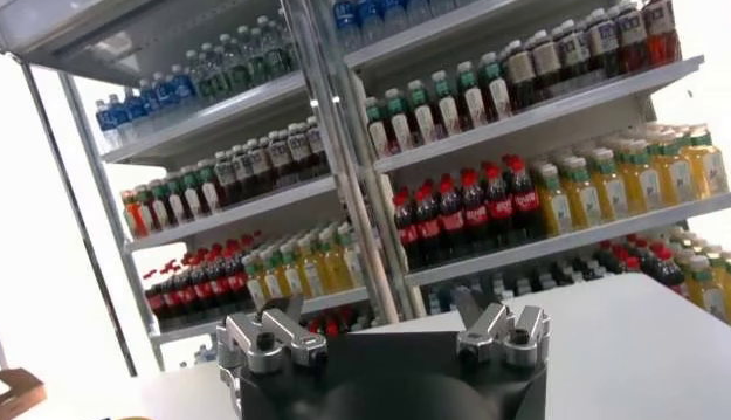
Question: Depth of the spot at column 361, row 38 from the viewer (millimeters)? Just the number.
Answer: 1199

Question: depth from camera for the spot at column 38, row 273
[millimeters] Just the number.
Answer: 2436

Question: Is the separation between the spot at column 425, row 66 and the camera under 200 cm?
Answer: yes

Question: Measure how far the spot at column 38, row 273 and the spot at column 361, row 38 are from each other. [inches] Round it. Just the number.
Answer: 101

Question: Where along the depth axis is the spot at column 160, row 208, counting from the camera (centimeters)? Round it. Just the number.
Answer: 143

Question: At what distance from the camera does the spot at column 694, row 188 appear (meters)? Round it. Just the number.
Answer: 0.99

